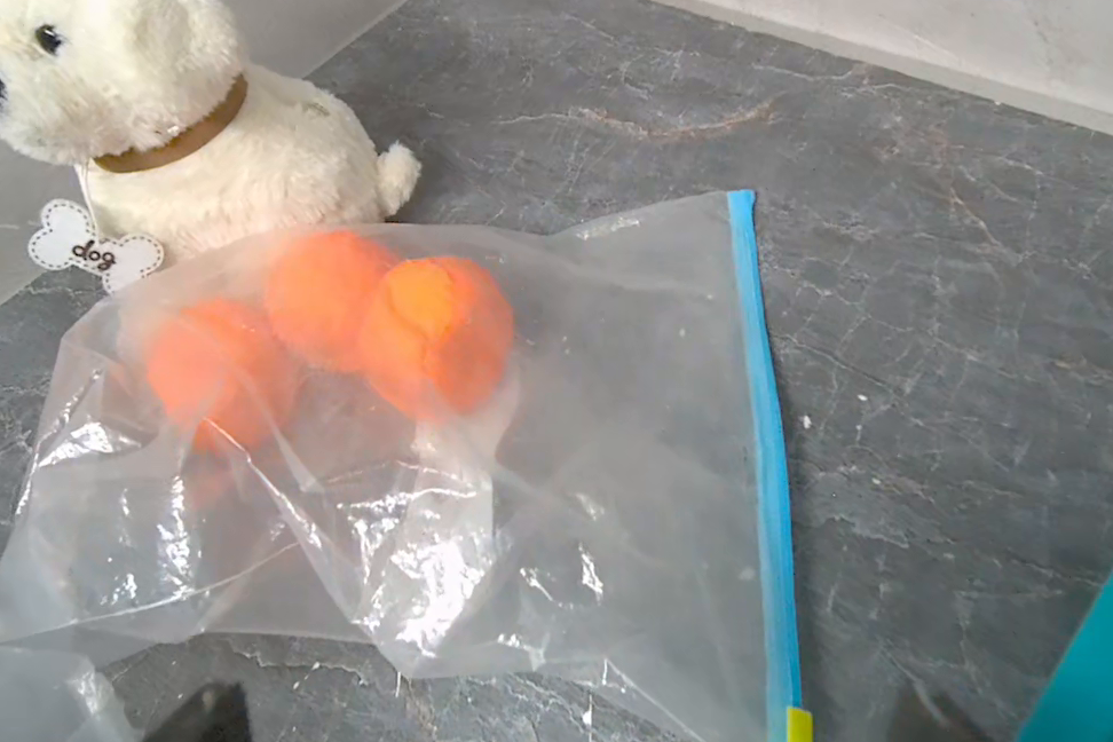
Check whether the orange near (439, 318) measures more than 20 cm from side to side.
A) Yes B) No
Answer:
B
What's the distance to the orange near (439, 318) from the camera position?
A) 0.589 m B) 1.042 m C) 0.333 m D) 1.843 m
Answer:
C
